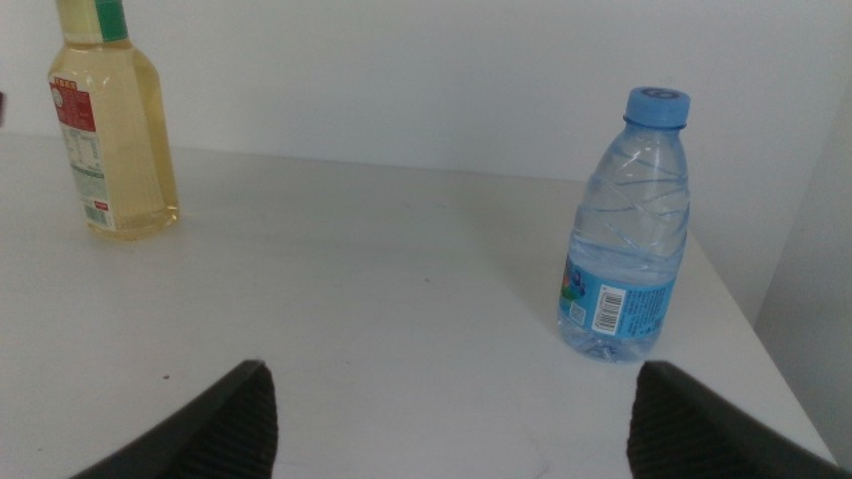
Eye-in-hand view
How far are the tips of the gripper jaws from the blue cap?
(A) 14 cm (B) 25 cm
(B) 25 cm
Does the end effector need a leftward or rightward shift to align with the bottle near [629, 233]?
(A) right (B) left
(A) right
Approach-axis distance from fingertips to the bottle near [629, 233], please.
(A) 40 cm (B) 71 cm (C) 13 cm (D) 23 cm
(D) 23 cm
